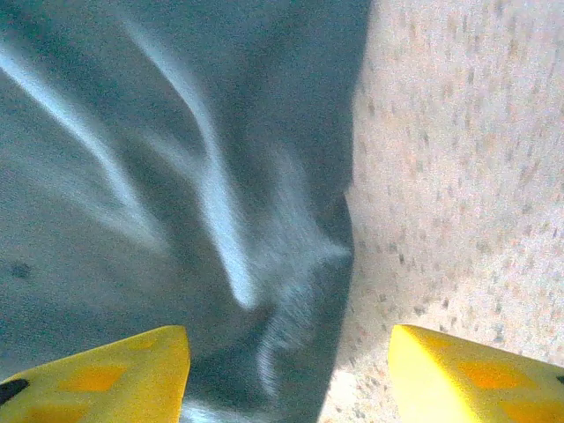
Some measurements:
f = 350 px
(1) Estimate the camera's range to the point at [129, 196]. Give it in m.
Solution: 0.122 meters
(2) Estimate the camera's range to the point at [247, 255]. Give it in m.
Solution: 0.126 meters
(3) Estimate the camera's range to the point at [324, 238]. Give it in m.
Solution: 0.128 meters
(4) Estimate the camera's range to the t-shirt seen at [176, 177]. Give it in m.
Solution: 0.123 meters
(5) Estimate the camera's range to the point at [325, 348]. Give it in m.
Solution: 0.131 meters
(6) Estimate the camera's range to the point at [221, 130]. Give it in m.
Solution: 0.120 meters
